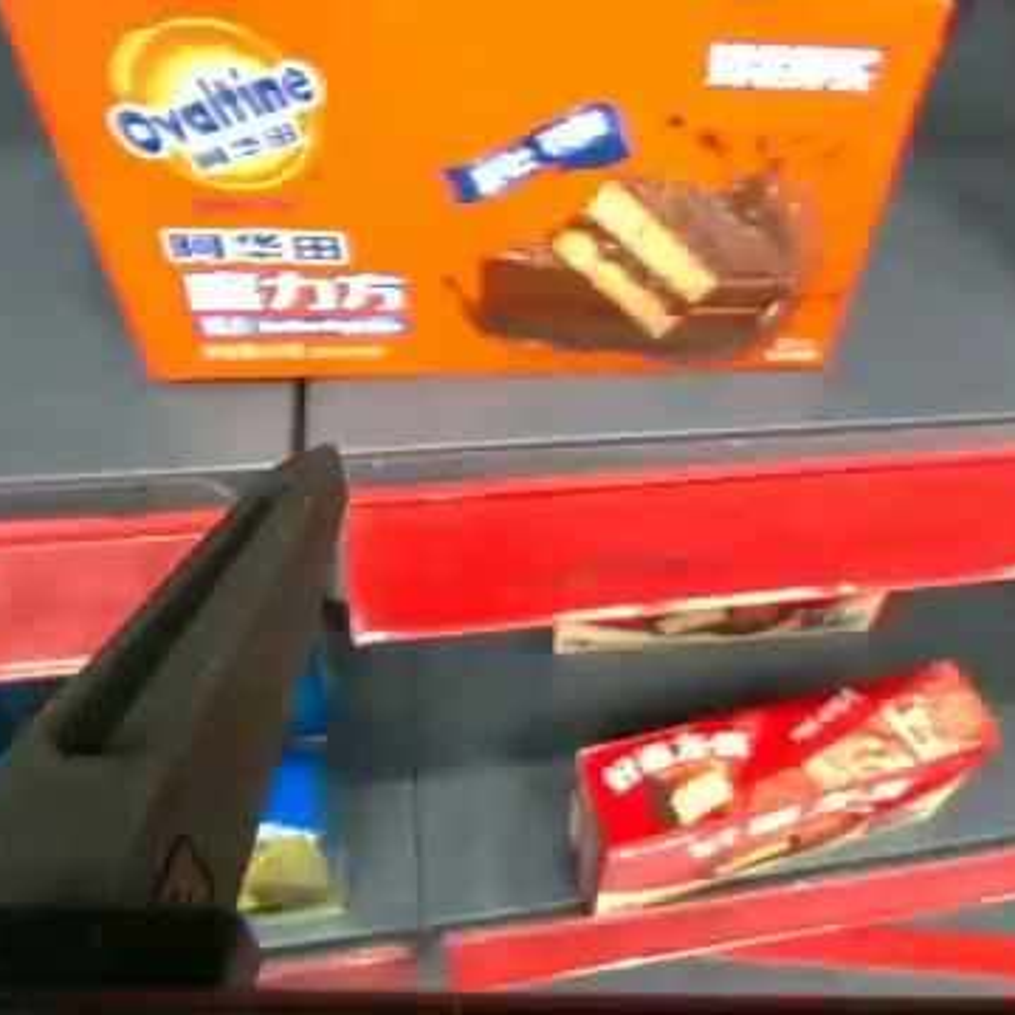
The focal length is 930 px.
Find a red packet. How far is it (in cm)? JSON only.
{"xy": [785, 776], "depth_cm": 50.3}
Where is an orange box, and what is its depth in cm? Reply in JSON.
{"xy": [472, 184], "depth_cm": 20.3}
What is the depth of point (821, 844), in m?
0.570
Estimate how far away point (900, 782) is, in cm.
52.1
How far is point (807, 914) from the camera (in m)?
0.577
